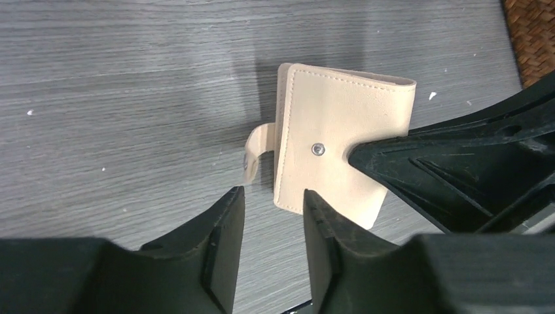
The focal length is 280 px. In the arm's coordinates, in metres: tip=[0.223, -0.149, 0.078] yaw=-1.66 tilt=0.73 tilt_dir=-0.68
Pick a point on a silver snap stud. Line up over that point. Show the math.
Silver snap stud: at (319, 148)
Where the gripper would land: (232, 160)
Error right in the image ≈ 0.041 m
Error up in the image ≈ 0.015 m
Image right, in the arm's axes = (cos(yaw), sin(yaw)) = (cos(-1.66), sin(-1.66)) = (-0.089, -0.996)
Image up, in the arm's axes = (-sin(yaw), cos(yaw)) = (0.996, -0.089)
Move = error right × image right + error up × image up = 0.041 × (-0.089, -0.996) + 0.015 × (0.996, -0.089) = (0.011, -0.042) m
New position = tip + move = (0.223, -0.149) + (0.011, -0.042) = (0.234, -0.191) m
Length of the move = √(0.011² + (-0.042)²) = 0.043 m
Already lined up (within 0.02 m)? 0.043 ≥ 0.02, so no
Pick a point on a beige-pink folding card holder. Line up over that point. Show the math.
Beige-pink folding card holder: at (343, 108)
Where the gripper would land: (232, 160)
Error right in the image ≈ 0.048 m
Error up in the image ≈ 0.041 m
Image right, in the arm's axes = (cos(yaw), sin(yaw)) = (cos(-1.66), sin(-1.66)) = (-0.089, -0.996)
Image up, in the arm's axes = (-sin(yaw), cos(yaw)) = (0.996, -0.089)
Move = error right × image right + error up × image up = 0.048 × (-0.089, -0.996) + 0.041 × (0.996, -0.089) = (0.037, -0.051) m
New position = tip + move = (0.223, -0.149) + (0.037, -0.051) = (0.260, -0.200) m
Length of the move = √(0.037² + (-0.051)²) = 0.063 m
Already lined up (within 0.02 m)? 0.063 ≥ 0.02, so no
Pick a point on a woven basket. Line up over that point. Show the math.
Woven basket: at (537, 49)
Where the gripper would land: (232, 160)
Error right in the image ≈ 0.329 m
Error up in the image ≈ 0.088 m
Image right, in the arm's axes = (cos(yaw), sin(yaw)) = (cos(-1.66), sin(-1.66)) = (-0.089, -0.996)
Image up, in the arm's axes = (-sin(yaw), cos(yaw)) = (0.996, -0.089)
Move = error right × image right + error up × image up = 0.329 × (-0.089, -0.996) + 0.088 × (0.996, -0.089) = (0.058, -0.336) m
New position = tip + move = (0.223, -0.149) + (0.058, -0.336) = (0.281, -0.485) m
Length of the move = √(0.058² + (-0.336)²) = 0.341 m
Already lined up (within 0.02 m)? 0.341 ≥ 0.02, so no
